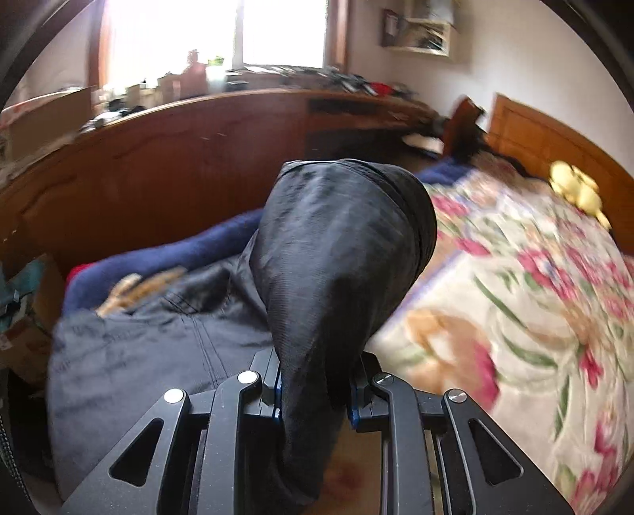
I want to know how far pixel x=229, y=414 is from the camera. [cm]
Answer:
6.0cm
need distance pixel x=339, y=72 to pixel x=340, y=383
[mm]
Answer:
1758mm
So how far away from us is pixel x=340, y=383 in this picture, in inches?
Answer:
3.4in
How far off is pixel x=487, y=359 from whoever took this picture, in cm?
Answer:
23.1cm
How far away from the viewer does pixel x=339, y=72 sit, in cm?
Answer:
123.9cm
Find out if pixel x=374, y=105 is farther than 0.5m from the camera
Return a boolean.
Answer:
true
